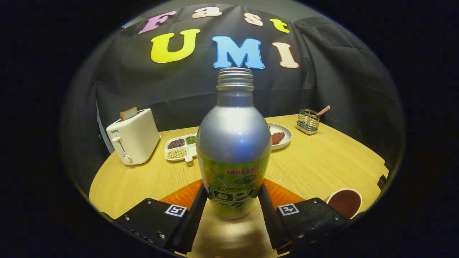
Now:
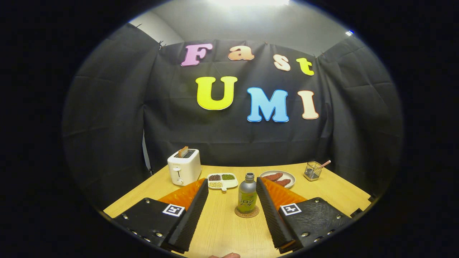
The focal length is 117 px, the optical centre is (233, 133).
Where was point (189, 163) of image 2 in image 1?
[130, 126]
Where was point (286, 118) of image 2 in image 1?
[262, 64]
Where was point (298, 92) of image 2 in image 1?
[273, 43]
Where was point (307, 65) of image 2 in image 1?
[282, 25]
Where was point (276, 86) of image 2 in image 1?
[247, 36]
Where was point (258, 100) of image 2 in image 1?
[226, 47]
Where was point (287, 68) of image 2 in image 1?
[260, 23]
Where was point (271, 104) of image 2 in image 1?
[242, 50]
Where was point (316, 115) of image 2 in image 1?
[296, 65]
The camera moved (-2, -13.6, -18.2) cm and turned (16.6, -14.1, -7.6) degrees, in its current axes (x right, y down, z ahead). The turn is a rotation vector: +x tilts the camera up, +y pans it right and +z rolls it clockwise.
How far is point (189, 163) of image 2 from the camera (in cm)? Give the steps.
In image 1: (130, 126)
Lens distortion: too large to triangulate
Estimated depth ≈ 48.3 cm
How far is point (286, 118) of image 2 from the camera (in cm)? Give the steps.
In image 1: (262, 64)
Lens distortion: too large to triangulate
Estimated depth ≈ 84.7 cm
